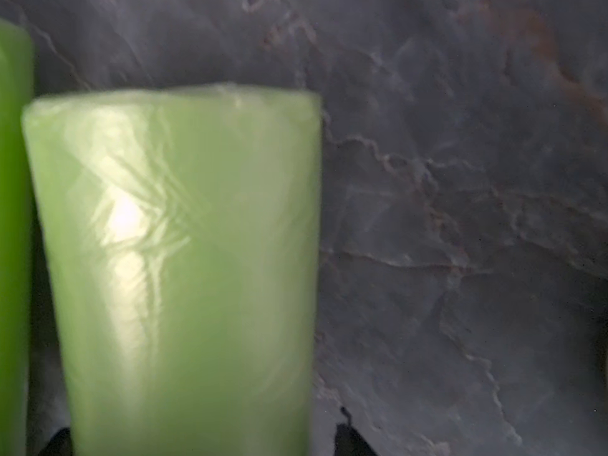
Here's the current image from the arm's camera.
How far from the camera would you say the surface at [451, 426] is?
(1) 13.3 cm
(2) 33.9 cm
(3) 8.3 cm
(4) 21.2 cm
(1)
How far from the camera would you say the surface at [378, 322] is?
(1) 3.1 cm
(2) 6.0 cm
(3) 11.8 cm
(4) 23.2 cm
(3)
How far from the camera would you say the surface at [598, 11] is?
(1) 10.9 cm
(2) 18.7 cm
(1)
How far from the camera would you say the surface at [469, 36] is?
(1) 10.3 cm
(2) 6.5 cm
(1)
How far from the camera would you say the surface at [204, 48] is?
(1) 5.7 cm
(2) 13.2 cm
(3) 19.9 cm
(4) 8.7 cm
(4)
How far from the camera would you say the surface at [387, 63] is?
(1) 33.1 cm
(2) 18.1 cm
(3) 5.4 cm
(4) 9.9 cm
(4)
